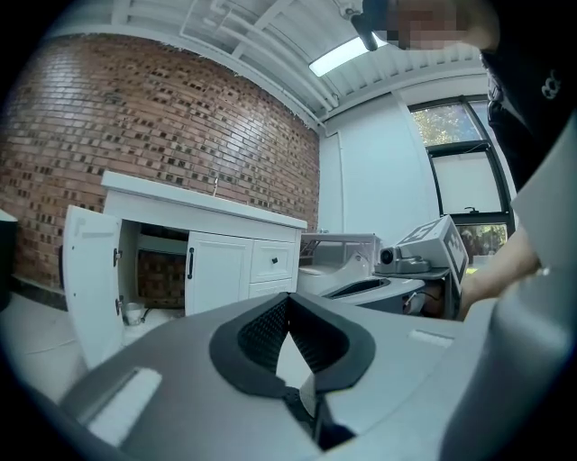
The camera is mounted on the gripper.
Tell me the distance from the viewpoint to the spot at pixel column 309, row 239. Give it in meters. 1.195 m
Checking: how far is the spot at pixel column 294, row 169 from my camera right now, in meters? 1.582 m
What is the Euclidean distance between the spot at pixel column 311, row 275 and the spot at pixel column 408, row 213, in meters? 1.154 m
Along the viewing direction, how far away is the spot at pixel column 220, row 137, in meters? 0.953 m
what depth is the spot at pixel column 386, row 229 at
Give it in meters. 1.246 m
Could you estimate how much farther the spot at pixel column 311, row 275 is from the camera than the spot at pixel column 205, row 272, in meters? 0.600 m
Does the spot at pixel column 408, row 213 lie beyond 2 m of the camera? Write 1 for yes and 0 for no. 0
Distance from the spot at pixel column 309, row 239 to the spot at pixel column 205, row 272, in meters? 0.882 m
